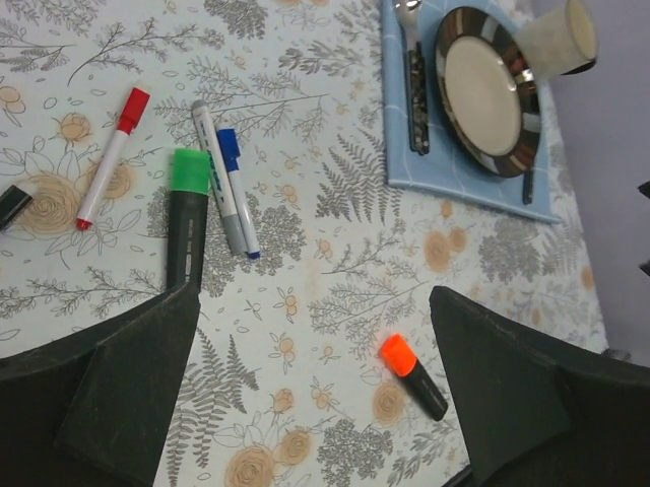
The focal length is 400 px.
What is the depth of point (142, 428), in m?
0.10
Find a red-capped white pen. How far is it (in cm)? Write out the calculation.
Pixel: (136, 103)
Endpoints: (80, 229), (143, 88)
Apparent size = √((143 − 80)² + (229 − 88)²) = 154 px
Physical size ≈ 10.7 cm
Distance = focal length × physical size / apparent size = 400 × 10.7 / 154 = 27.8 cm
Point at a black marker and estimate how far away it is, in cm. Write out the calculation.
Pixel: (190, 169)
Endpoints: (169, 218), (205, 220)
Apparent size = √((205 − 169)² + (220 − 218)²) = 36 px
Physical size ≈ 2.5 cm
Distance = focal length × physical size / apparent size = 400 × 2.5 / 36 = 27.8 cm
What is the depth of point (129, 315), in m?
0.11
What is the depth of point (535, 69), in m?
0.57
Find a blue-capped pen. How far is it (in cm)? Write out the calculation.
Pixel: (226, 136)
Endpoints: (224, 129), (258, 256)
Apparent size = √((258 − 224)² + (256 − 129)²) = 131 px
Physical size ≈ 10.3 cm
Distance = focal length × physical size / apparent size = 400 × 10.3 / 131 = 31.5 cm
